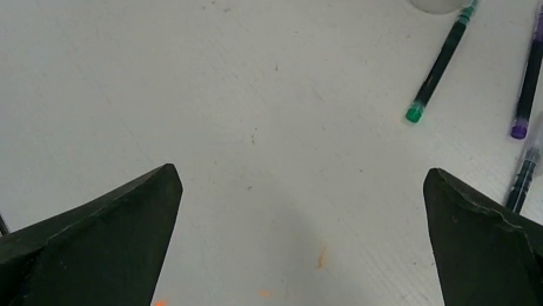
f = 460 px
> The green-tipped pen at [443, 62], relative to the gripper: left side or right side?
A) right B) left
A
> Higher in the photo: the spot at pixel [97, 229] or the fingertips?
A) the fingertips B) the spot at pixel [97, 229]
A
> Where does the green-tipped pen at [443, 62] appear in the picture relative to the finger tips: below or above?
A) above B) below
A
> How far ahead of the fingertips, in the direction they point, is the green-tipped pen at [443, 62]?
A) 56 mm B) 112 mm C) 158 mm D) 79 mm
C
